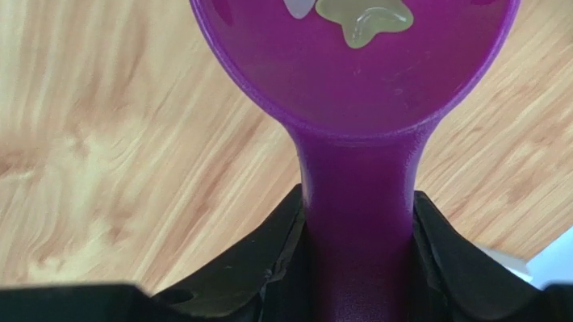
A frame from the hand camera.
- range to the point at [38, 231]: 42.8 centimeters.
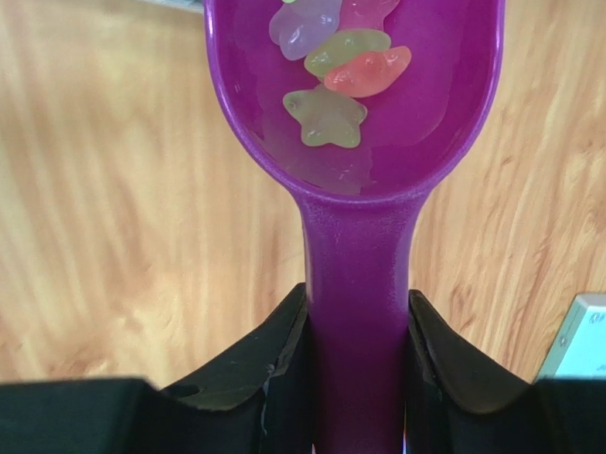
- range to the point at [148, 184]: 32.9 centimeters.
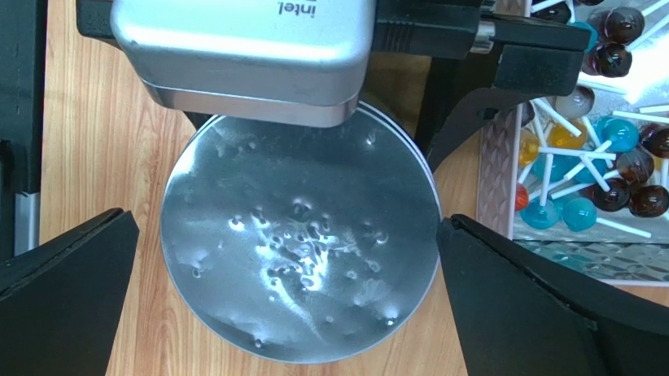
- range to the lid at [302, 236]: 15.5 centimeters.
